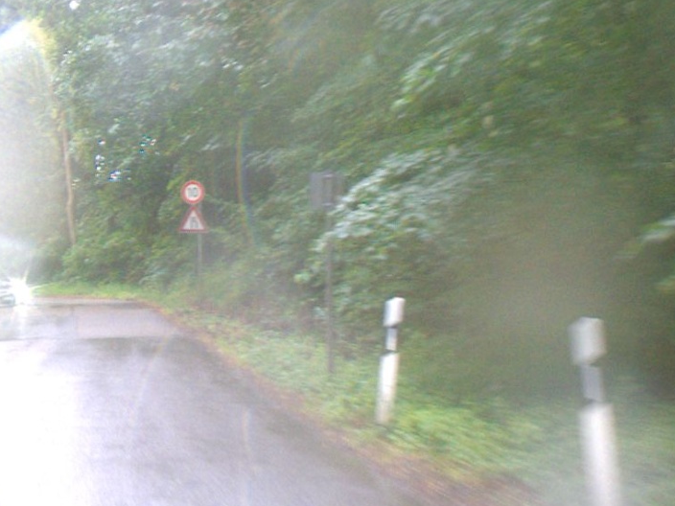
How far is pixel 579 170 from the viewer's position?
15772 millimetres

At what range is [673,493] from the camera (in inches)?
384

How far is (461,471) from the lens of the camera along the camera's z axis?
11.2 m

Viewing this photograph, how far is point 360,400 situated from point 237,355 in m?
11.2

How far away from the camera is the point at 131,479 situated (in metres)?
11.0

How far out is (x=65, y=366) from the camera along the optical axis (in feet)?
75.1

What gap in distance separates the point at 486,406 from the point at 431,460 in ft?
10.2

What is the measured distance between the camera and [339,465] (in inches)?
474

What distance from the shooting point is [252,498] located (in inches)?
394

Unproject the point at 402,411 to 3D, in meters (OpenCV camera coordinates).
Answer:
(0.60, 1.43, 14.75)

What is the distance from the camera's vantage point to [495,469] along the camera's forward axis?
11.3 metres

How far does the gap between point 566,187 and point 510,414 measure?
2546mm

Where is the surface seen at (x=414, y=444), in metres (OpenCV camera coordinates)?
(0.62, 1.50, 12.83)

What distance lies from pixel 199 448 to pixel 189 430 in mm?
1638

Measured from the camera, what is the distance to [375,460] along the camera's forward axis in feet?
39.9

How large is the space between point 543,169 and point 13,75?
51.7 m

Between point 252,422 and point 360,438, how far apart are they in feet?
5.91

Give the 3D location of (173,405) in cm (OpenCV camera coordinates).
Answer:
(-177, 157, 1661)
